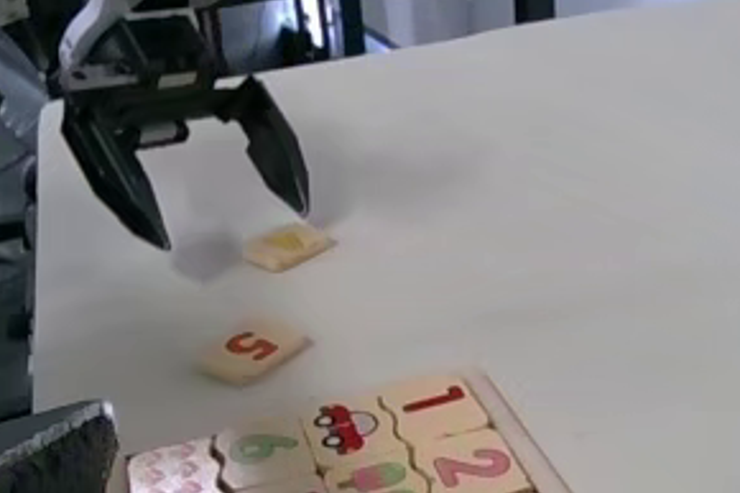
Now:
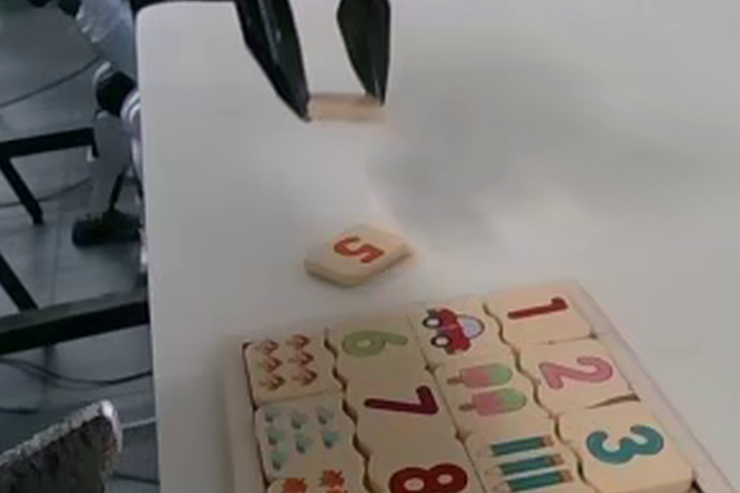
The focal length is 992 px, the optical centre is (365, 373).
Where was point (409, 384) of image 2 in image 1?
[298, 491]
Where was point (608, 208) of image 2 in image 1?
[508, 285]
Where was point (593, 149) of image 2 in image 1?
[493, 224]
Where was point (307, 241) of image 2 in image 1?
[199, 340]
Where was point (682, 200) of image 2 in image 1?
[583, 273]
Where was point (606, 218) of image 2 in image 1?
[505, 296]
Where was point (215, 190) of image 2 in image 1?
[108, 289]
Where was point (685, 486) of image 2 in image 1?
out of view
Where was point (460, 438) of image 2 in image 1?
out of view
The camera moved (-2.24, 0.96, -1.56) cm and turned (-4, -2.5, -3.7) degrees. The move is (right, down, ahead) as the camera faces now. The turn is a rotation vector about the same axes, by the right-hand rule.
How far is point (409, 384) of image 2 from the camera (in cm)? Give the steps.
In image 1: (298, 491)
Lens distortion: small
With the camera's turn undone = (298, 491) rotated by (4, 2.5, 3.7) degrees = (336, 418)
Parallax in x = 336 - 409 = -73 px
Pixels from centre = 336 - 365 = -29 px
Depth = (focal length · move right - pixels from centre · move ahead) / parallax = (992 · (-2.24) - (-29) · (-1.56)) / (-73) = (-2222.08 - 45.24) / (-73) = -2267.32 / (-73) = 31.1 cm
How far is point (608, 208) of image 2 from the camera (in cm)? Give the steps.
In image 1: (508, 285)
Lens distortion: small
With the camera's turn undone = (508, 285) rotated by (4, 2.5, 3.7) degrees = (562, 225)
Parallax in x = 562 - 608 = -46 px
Pixels from centre = 562 - 365 = 197 px
Depth = (focal length · move right - pixels from centre · move ahead) / parallax = (992 · (-2.24) - 197 · (-1.56)) / (-46) = (-2222.08 - (-307.32)) / (-46) = -1914.76 / (-46) = 41.6 cm
